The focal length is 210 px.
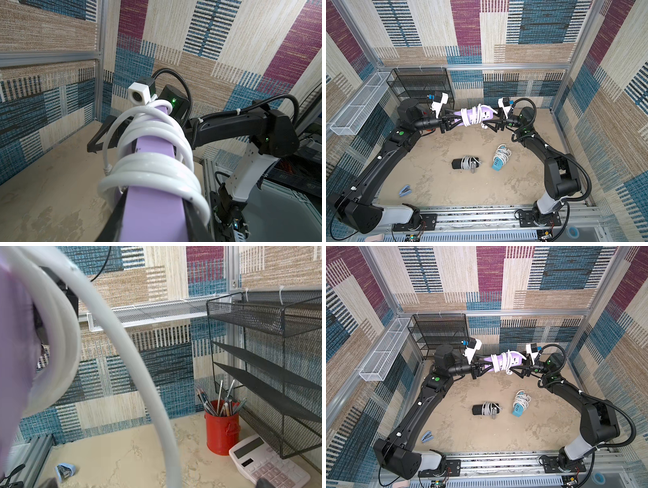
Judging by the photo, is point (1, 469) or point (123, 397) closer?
point (1, 469)

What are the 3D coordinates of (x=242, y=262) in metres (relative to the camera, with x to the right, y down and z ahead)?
(0.264, -0.314, 0.692)

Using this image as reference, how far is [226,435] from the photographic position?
0.561 meters

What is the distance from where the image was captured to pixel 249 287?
67.6 centimetres

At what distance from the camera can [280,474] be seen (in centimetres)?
48.2

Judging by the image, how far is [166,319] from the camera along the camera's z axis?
2.228 ft

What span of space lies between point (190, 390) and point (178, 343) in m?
0.190

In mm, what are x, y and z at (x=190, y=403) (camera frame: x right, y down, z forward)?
(122, 141, 864)

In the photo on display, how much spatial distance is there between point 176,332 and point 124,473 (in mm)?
470

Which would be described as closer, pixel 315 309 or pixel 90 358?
pixel 315 309

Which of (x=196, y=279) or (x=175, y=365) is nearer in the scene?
(x=196, y=279)

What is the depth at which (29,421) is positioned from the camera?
761mm

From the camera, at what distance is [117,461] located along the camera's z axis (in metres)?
0.612

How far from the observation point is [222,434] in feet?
1.844

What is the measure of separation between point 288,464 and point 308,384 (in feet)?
0.607

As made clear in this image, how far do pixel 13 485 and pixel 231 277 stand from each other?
884 millimetres

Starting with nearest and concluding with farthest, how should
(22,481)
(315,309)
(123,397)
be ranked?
(315,309) → (22,481) → (123,397)

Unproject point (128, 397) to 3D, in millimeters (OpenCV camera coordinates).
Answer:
(-125, 110, 807)

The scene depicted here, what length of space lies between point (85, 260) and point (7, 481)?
2.090 feet

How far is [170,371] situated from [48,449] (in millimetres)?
521

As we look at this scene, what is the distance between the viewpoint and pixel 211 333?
800mm

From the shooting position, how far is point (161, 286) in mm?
718

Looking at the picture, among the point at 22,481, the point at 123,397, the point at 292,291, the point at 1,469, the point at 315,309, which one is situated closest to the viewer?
the point at 1,469
